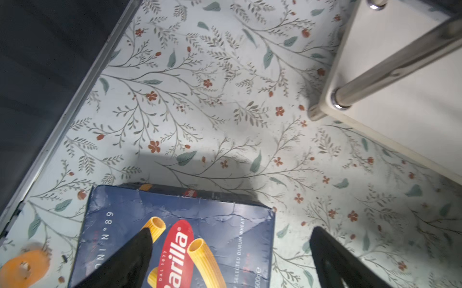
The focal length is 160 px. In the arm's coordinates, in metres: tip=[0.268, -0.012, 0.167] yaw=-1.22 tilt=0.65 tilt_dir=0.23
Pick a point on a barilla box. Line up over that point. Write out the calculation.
Barilla box: at (212, 230)
Going straight down, the gripper lands at: (222, 207)
Gap right in the picture ~ -0.011 m
Gap up in the picture ~ -0.022 m
Picture right, in the arm's axes = (cos(yaw), sin(yaw)) = (cos(-1.22), sin(-1.22)) = (0.344, -0.939)
Picture up, in the arm's axes = (-sin(yaw), cos(yaw)) = (0.939, 0.344)
Move = gap right * picture right + gap up * picture up = -0.011 * (0.344, -0.939) + (-0.022) * (0.939, 0.344) = (-0.024, 0.003) m
Goal = tip + move = (0.268, -0.012) + (-0.024, 0.003) = (0.244, -0.009) m
Length of the move = sqrt((-0.024)**2 + 0.003**2) = 0.024 m
Lined up already (within 0.02 m)? 0.024 >= 0.02, so no
